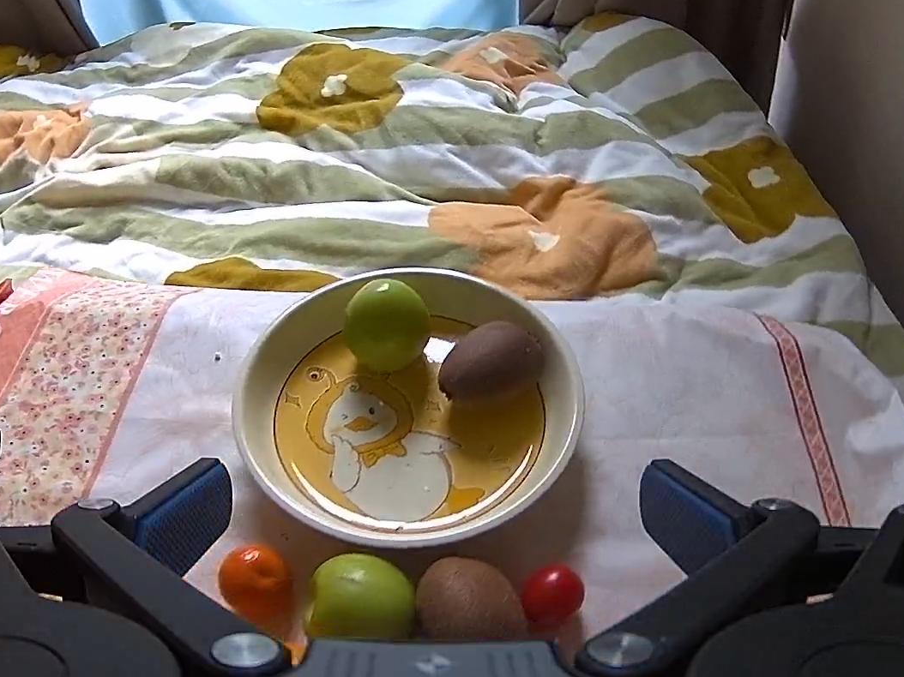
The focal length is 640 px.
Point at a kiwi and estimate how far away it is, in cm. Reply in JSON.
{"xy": [499, 356], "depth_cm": 36.6}
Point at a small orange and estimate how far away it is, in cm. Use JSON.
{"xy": [251, 578], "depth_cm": 28.3}
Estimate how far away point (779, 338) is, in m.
0.414
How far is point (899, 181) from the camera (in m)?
0.851
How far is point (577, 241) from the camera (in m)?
0.761
